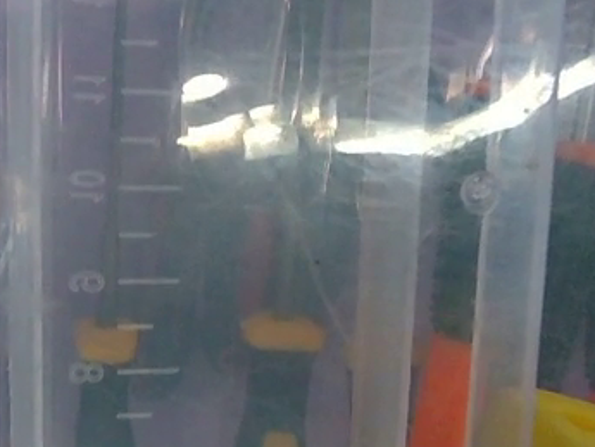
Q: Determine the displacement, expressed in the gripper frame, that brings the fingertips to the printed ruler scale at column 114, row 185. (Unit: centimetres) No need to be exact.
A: left 1 / up 3 / forward 2
